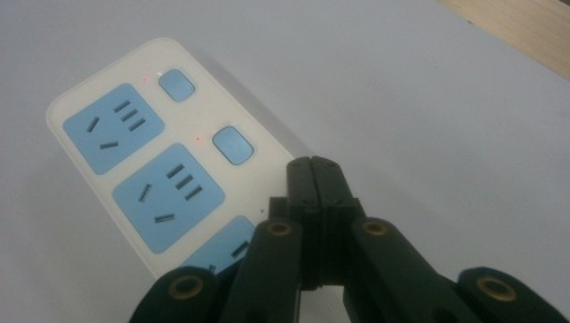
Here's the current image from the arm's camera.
How far do you reckon the small blue switch at (175,84) is from the power strip at (180,162)?
0.040 m.
Teleop here, how wide is the small blue switch at (175,84) so I can set the jaws?
0.011 m.
